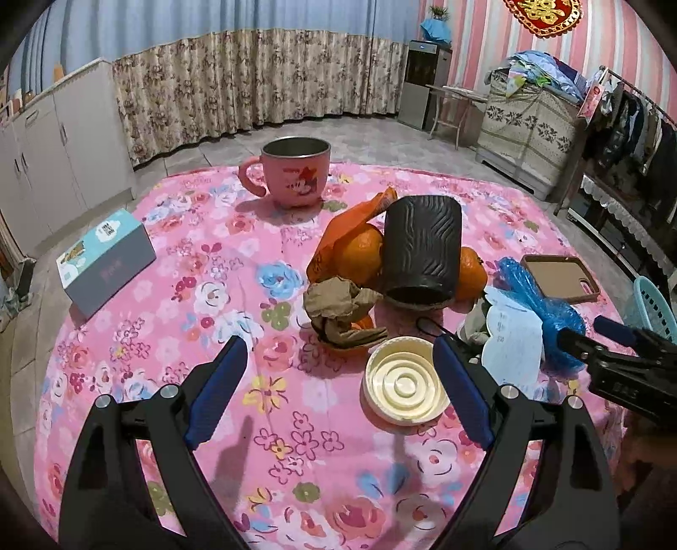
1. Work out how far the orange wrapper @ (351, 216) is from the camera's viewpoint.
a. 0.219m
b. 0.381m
a.
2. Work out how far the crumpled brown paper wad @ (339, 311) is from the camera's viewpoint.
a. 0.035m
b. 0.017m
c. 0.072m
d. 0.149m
d.
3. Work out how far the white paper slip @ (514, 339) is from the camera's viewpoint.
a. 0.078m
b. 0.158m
b.
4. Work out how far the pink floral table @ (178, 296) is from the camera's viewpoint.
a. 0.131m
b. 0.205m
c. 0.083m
b.
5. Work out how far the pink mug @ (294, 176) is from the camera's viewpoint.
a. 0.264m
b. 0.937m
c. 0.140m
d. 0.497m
a.
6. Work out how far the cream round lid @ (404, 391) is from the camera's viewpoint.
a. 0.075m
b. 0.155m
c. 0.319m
b.
